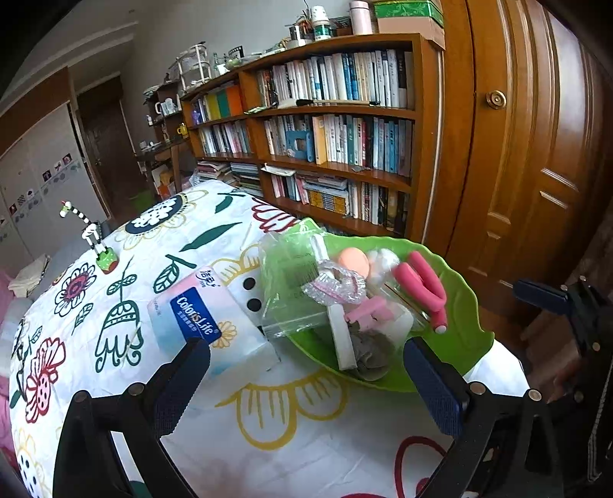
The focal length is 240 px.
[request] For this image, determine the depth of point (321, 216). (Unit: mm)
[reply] 1093mm
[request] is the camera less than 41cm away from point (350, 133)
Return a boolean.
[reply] False
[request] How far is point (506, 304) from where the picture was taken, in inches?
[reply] 33.1in
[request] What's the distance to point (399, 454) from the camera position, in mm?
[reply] 137mm
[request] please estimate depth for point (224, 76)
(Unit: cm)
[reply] 83.1cm
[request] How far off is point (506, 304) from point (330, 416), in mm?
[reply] 1158mm
